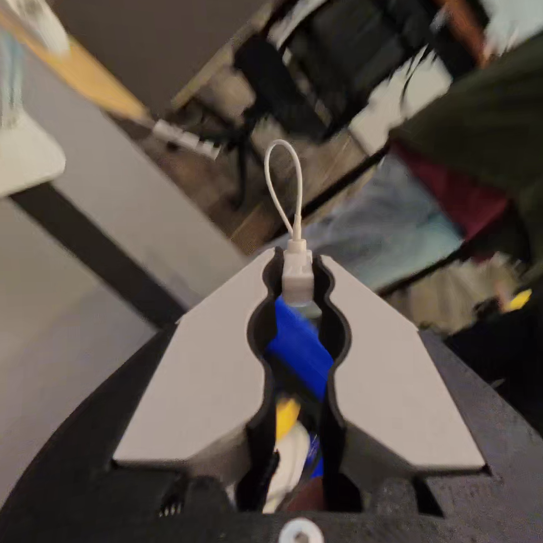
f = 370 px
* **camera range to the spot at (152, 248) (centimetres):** 42
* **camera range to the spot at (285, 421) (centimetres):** 30
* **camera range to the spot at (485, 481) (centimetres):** 6
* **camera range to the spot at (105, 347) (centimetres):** 33
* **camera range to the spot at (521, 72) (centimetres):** 61
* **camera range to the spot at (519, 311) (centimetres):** 104
